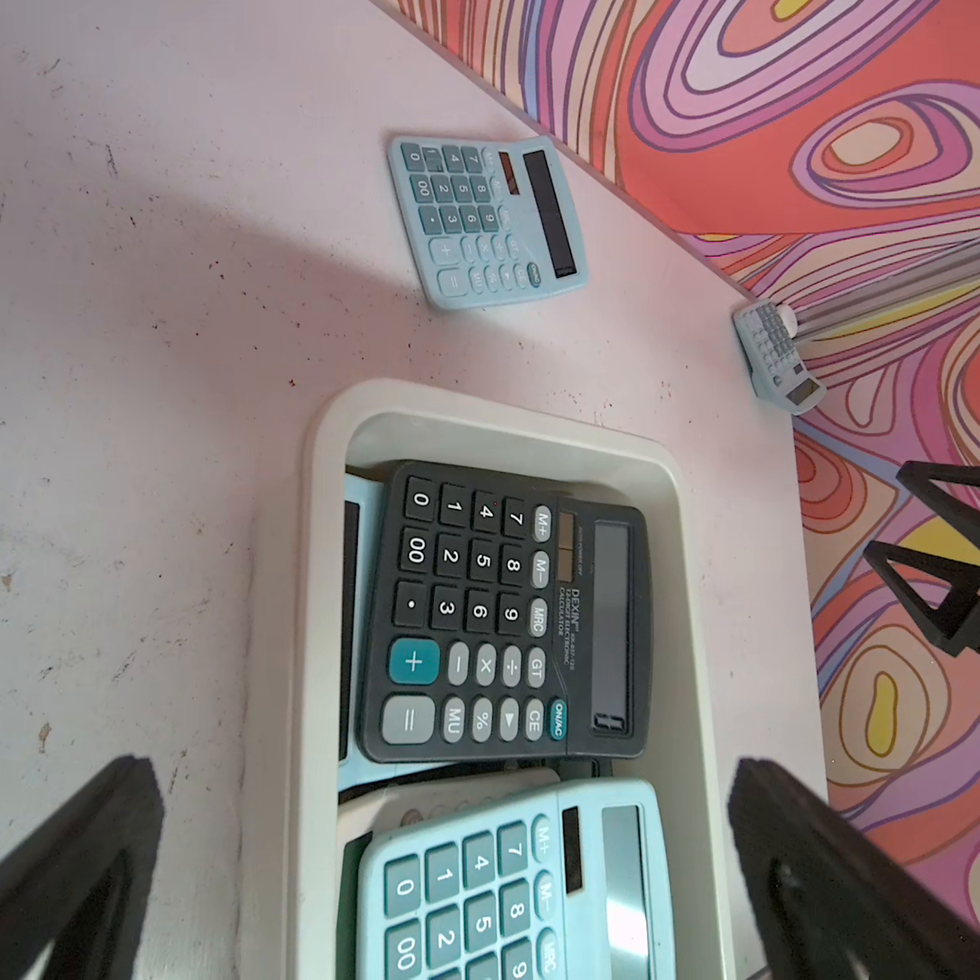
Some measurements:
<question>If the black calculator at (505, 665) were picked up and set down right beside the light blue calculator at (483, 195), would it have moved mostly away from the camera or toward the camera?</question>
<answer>away from the camera</answer>
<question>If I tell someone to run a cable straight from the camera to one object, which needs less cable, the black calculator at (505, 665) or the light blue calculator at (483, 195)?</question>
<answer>the black calculator</answer>
